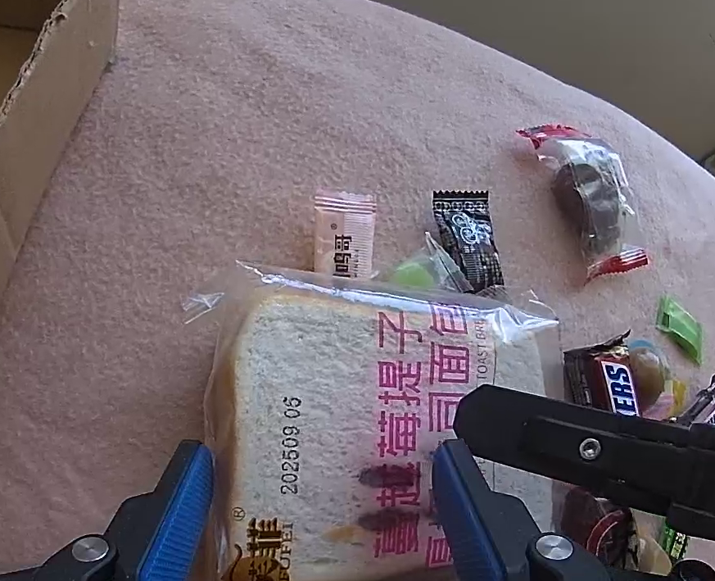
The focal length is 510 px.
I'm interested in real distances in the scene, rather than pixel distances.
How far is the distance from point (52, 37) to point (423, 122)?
158 mm

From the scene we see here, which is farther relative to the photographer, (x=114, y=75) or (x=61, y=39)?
(x=114, y=75)

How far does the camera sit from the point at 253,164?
0.571 ft

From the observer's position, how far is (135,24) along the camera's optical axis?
17.9 cm

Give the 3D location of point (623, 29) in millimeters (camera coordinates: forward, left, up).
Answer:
(604, -401, 393)

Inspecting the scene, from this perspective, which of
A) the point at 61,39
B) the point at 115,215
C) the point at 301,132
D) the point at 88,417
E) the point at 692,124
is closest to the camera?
the point at 61,39

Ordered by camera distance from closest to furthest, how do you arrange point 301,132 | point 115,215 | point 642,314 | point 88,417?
point 88,417 → point 115,215 → point 301,132 → point 642,314

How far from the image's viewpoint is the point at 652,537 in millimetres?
190

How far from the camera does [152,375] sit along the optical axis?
0.451ft

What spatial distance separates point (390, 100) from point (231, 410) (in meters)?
0.157

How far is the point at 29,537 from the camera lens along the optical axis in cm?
10.5

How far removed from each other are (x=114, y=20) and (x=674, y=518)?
0.210m

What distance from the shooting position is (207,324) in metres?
0.149

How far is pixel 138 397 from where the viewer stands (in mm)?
133

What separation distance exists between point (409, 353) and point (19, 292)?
0.383ft

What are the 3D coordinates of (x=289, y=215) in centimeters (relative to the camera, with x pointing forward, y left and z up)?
(17.3, 2.3, 2.6)

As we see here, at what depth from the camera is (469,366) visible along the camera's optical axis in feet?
0.441

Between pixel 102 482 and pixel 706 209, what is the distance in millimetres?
397

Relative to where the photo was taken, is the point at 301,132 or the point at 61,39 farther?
the point at 301,132

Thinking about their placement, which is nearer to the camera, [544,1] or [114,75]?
[114,75]

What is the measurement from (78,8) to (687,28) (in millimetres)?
816

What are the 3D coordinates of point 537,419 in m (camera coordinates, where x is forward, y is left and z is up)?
(0.112, -0.043, -0.030)

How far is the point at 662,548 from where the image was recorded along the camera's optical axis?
0.183m
